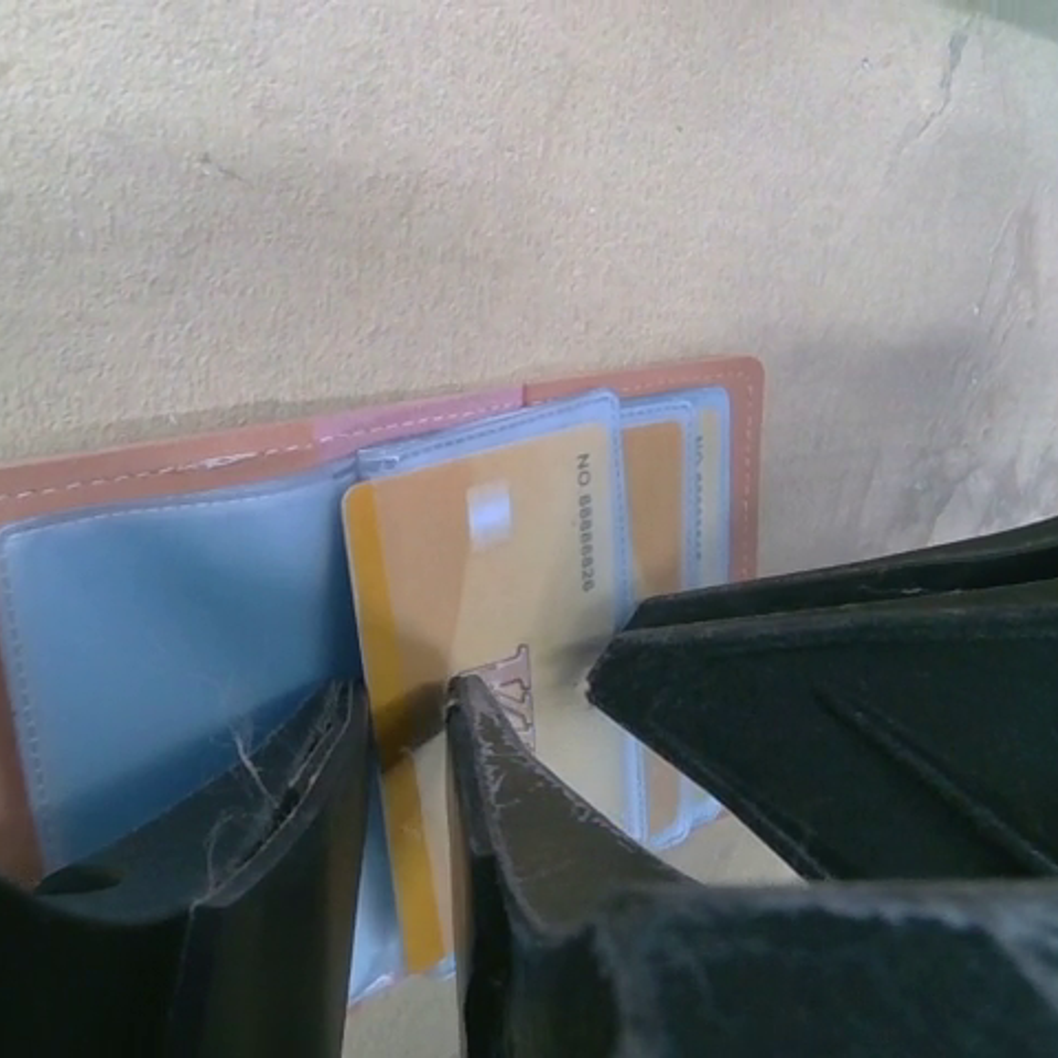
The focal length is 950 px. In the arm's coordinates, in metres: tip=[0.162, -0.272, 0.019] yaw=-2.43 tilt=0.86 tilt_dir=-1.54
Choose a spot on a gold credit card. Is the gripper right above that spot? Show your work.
Gold credit card: pixel (497, 574)
Spot straight below the gripper: (389, 691)
Offset right in the picture ≈ 0.022 m
Offset up in the picture ≈ 0.016 m
Picture right, in the arm's axes = (cos(yaw), sin(yaw)) = (cos(-2.43), sin(-2.43)) = (-0.757, -0.653)
Picture up, in the arm's axes = (-sin(yaw), cos(yaw)) = (0.653, -0.757)
Move = offset right · picture right + offset up · picture up = 0.022 · (-0.757, -0.653) + 0.016 · (0.653, -0.757) = (-0.006, -0.026) m
Goal = tip + move = (0.162, -0.272) + (-0.006, -0.026) = (0.156, -0.298) m
Length of the move = √((-0.006)² + (-0.026)²) = 0.027 m
Lined up (within 0.02 m)? 0.027 ≥ 0.02, so no
